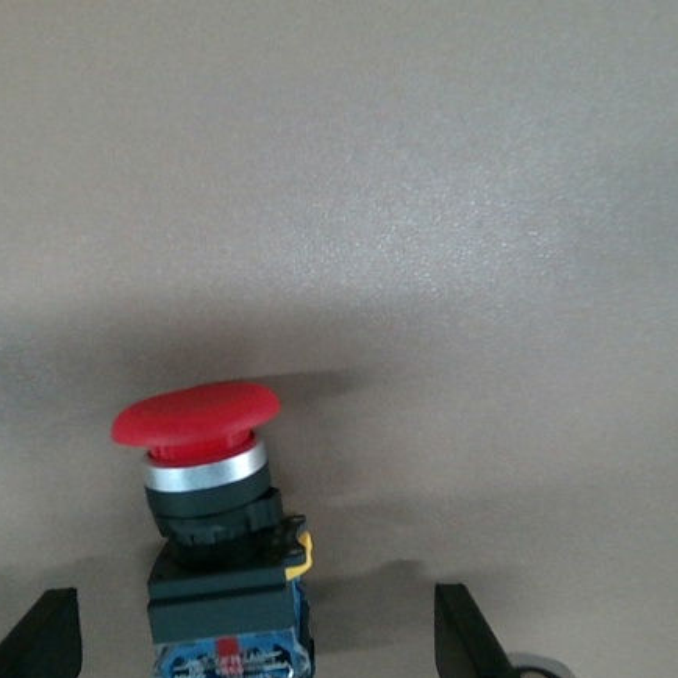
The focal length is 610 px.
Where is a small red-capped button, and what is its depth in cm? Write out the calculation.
Location: (197, 425)
Edge pixels: (120, 442), (278, 407)
Size in pixels = √((278 - 120)² + (442 - 407)²) = 162 px
True size ≈ 3.7 cm
Distance from the camera = focal length × true size / size in pixels = 610 × 3.7 / 162 = 13.9 cm
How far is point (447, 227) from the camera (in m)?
0.15
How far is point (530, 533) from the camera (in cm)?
16.4
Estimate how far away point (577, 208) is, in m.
0.15
